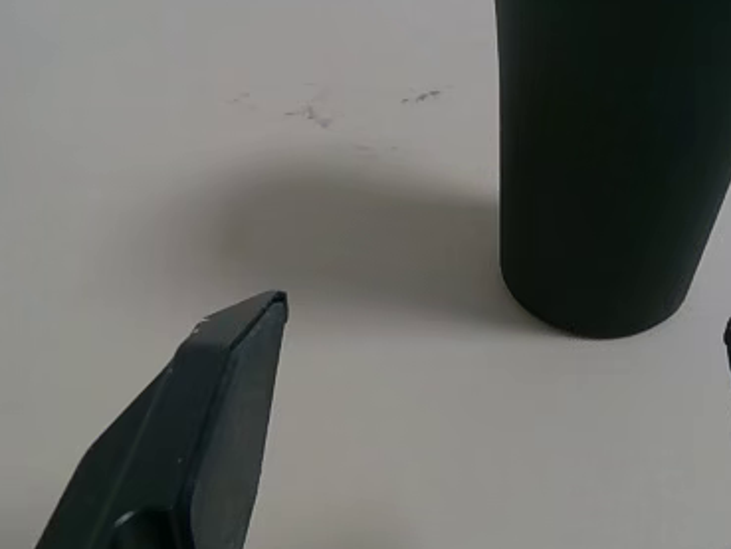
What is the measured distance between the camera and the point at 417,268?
0.27 m

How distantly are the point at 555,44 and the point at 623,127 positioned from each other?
0.082 feet

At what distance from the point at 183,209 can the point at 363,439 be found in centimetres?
13.2

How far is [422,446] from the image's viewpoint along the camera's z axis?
0.714 ft

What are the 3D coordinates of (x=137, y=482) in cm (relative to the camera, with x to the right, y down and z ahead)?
(-2.3, 2.1, 8.2)

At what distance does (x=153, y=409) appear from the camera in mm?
92

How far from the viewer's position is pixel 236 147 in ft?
1.11

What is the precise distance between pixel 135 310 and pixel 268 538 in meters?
0.10

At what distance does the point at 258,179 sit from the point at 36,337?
4.10 inches

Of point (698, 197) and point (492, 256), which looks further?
point (492, 256)

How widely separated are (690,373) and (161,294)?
17.6 cm

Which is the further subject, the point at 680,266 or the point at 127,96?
the point at 127,96

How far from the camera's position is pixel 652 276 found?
219 millimetres

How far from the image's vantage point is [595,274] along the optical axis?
213 mm

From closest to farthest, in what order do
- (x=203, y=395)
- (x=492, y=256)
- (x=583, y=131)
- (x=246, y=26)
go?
1. (x=203, y=395)
2. (x=583, y=131)
3. (x=492, y=256)
4. (x=246, y=26)

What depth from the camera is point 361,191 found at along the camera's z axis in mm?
309

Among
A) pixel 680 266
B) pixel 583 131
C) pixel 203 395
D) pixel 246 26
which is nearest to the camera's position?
pixel 203 395

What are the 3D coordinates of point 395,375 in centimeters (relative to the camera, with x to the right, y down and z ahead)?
(0.9, 3.1, 23.8)

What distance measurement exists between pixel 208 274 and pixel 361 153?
8.8cm

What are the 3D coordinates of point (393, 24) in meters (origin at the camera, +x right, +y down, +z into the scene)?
(0.015, -0.132, 0.416)

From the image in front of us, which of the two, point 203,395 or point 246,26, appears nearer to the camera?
point 203,395

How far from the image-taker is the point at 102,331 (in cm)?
26.3

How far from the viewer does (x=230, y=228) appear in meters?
0.30
